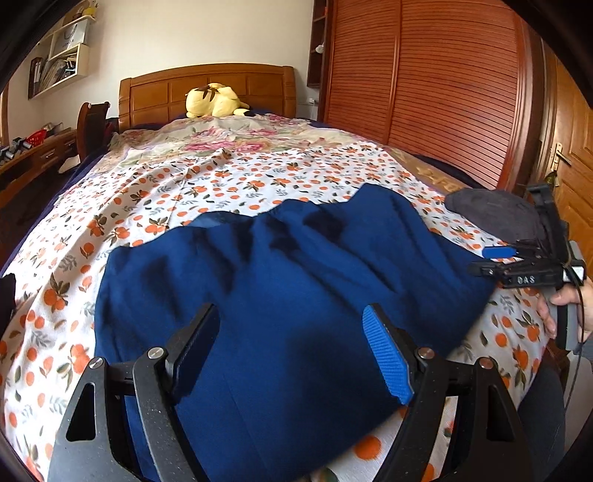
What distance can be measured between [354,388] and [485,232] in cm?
52.1

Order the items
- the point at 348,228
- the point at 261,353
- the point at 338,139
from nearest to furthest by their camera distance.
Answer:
1. the point at 261,353
2. the point at 348,228
3. the point at 338,139

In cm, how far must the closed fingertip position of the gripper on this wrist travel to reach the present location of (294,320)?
7.0

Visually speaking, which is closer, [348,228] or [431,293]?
[431,293]

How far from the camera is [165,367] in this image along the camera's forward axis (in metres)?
0.065

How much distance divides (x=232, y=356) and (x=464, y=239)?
0.481m

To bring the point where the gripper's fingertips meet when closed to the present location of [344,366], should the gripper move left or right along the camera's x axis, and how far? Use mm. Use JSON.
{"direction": "right", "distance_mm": 40}

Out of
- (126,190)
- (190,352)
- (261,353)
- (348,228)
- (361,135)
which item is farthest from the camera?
(361,135)

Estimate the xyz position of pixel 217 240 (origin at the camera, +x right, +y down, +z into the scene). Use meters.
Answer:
(-0.098, -0.012, 0.293)

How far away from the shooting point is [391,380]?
72 millimetres

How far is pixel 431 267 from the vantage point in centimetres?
25.6

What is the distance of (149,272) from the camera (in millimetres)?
234

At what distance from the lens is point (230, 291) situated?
23.3 cm

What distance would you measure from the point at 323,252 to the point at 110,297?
254mm

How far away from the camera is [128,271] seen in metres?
0.230

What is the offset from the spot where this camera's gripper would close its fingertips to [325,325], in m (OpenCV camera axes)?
(0.029, 0.029, 0.054)

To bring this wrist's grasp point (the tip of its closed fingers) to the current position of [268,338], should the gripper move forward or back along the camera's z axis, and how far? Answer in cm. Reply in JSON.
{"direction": "forward", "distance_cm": 5.2}

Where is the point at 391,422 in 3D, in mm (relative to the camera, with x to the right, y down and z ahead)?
(79, 136, 127)

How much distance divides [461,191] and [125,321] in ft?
2.171

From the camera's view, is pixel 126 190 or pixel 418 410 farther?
pixel 126 190

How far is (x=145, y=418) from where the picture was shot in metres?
0.040

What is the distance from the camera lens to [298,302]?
21.0cm

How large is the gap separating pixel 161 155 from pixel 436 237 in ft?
3.194

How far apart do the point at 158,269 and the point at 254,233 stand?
0.141 metres

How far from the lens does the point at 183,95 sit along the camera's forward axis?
130.5cm

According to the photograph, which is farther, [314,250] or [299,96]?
[299,96]

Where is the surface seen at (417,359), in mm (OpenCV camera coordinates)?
(47, 41, 68)
